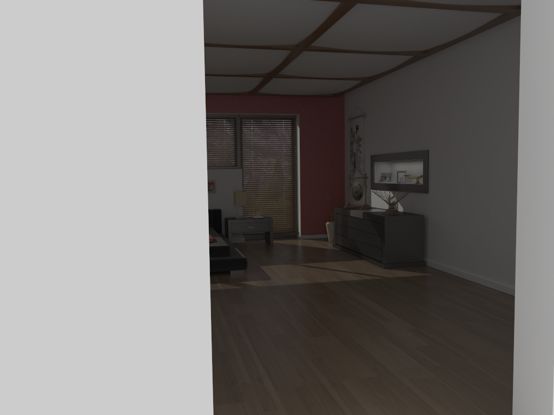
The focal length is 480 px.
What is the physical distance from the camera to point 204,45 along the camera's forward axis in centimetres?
460

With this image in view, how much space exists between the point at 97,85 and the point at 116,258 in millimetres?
472

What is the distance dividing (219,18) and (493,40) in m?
2.57

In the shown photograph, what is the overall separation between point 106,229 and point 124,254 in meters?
0.08

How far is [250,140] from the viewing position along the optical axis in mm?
8018

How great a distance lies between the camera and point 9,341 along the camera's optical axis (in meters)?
1.29

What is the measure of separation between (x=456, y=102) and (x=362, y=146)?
8.10 feet

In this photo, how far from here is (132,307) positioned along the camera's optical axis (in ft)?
4.43

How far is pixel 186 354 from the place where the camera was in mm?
1395

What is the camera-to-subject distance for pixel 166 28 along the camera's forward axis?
52.1 inches

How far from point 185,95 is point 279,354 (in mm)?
2063

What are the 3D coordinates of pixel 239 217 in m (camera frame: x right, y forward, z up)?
(-0.58, 7.47, -0.16)

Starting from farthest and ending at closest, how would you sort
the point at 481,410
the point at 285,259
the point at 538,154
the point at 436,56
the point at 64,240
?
the point at 285,259, the point at 436,56, the point at 481,410, the point at 538,154, the point at 64,240

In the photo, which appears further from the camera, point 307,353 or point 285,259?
point 285,259

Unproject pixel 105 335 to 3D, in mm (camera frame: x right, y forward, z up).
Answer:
(-480, 1340, -357)

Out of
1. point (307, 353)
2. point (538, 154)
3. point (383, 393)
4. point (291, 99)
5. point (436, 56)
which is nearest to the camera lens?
point (538, 154)

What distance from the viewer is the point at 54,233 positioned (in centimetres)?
129

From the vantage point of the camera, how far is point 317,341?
3.20 meters

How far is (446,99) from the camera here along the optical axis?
17.2 ft

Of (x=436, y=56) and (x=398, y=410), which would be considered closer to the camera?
(x=398, y=410)

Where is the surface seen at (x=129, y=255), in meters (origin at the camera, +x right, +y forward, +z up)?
(-0.41, 1.34, -0.14)

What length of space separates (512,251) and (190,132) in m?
3.82

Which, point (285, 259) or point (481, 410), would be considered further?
point (285, 259)
